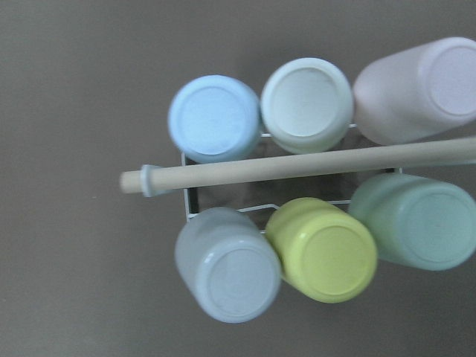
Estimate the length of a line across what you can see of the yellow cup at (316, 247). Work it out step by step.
Actual size ≈ 8.0 cm
Edges: (270, 217), (369, 282)
Size in pixels = √((369 − 270)² + (282 − 217)²) = 118 px
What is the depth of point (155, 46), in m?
0.37
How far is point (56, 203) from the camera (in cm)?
36.9
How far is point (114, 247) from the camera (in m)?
0.37
